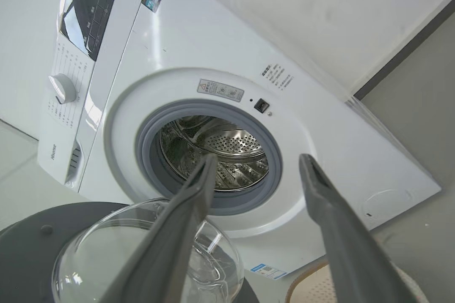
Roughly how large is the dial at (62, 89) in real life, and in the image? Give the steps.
True size ≈ 5.3 cm
Opposite edges: (58, 74), (66, 102)
Size in the image = √((66 - 58)² + (102 - 74)²) = 29 px
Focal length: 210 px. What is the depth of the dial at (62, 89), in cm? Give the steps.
Distance from the camera = focal length × true size / size in the image = 210 × 5.3 / 29 = 38.4 cm
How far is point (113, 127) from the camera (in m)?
0.445
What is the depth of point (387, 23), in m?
0.784
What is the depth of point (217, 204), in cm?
60.4
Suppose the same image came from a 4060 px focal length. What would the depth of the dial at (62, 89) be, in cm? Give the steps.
Distance from the camera = focal length × true size / size in the image = 4060 × 5.3 / 29 = 742.0 cm
